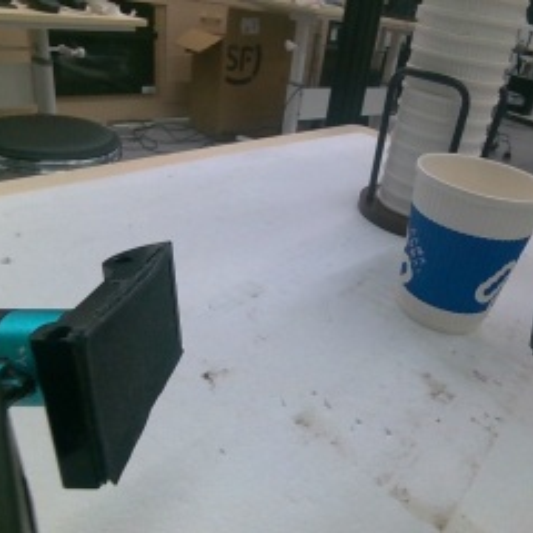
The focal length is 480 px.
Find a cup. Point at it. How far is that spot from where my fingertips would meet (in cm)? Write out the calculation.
Where the fingertips would meet: at (354, 297), depth ≈ 11.4 cm
Cup: at (480, 200), depth ≈ 24.5 cm
Ahead = object depth − fingertip depth = 24.5 − 11.4 = 13.1 cm
Right of the fingertips ≈ 7.5 cm
Down from the fingertips ≈ -4.1 cm
Distance = √(ahead² + right² + down²) = √(13.1² + 7.5² + (-4.1)²) = 15.6 cm
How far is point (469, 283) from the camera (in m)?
0.27
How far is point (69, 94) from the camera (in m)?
2.48
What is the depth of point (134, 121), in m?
2.75
